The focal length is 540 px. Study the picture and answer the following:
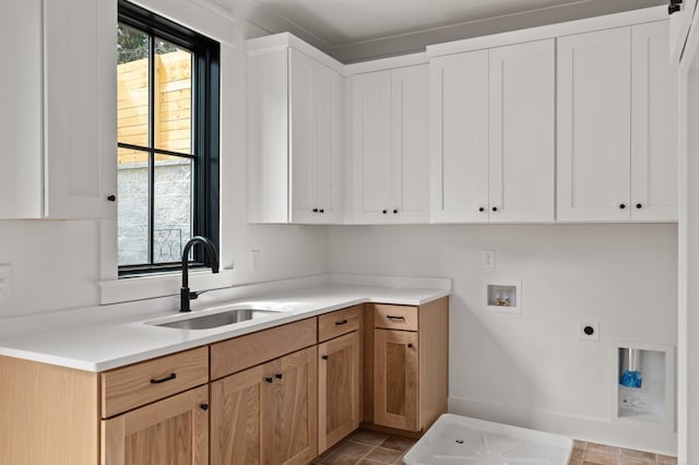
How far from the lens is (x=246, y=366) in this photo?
2219mm

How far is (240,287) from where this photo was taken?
3096 millimetres

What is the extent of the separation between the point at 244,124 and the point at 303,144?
356mm

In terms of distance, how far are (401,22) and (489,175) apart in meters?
1.19

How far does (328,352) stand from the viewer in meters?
2.80

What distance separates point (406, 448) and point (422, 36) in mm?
2583

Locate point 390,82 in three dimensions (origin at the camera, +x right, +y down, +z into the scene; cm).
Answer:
(26, -95, 344)

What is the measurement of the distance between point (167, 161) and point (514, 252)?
2084mm

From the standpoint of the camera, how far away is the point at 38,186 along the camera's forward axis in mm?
1814

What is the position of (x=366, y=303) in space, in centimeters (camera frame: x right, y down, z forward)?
(10, 42, 319)

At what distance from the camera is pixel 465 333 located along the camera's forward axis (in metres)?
3.50

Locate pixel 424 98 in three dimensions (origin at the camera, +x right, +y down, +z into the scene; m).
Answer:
(0.46, -0.82, 3.34)

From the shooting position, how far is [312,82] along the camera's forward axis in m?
3.23

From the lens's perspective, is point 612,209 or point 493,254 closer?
point 612,209

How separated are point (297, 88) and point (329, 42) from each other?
927 millimetres

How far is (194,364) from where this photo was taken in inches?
77.6

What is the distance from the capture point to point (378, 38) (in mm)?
3760

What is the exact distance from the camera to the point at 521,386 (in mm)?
3340

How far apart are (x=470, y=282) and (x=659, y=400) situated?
1229 millimetres

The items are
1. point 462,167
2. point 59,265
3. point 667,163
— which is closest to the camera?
point 59,265

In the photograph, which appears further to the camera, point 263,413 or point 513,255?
point 513,255

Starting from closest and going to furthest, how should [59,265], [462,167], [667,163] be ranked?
[59,265] < [667,163] < [462,167]
